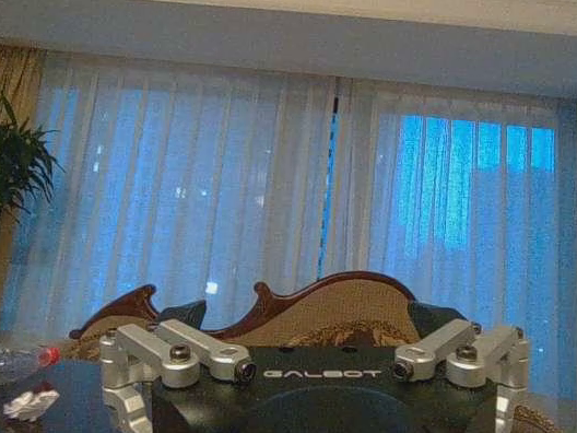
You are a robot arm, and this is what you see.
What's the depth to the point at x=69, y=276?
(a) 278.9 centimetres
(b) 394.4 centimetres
(a) 278.9 centimetres
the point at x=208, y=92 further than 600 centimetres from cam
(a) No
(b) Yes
(a) No
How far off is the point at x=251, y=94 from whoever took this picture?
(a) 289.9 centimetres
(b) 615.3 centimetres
(a) 289.9 centimetres
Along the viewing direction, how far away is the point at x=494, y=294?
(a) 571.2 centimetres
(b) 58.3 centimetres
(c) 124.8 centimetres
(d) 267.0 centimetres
(d) 267.0 centimetres
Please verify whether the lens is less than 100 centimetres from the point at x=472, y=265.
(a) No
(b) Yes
(a) No
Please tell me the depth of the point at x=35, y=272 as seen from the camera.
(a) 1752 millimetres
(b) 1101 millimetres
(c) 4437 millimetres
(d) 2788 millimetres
(d) 2788 millimetres
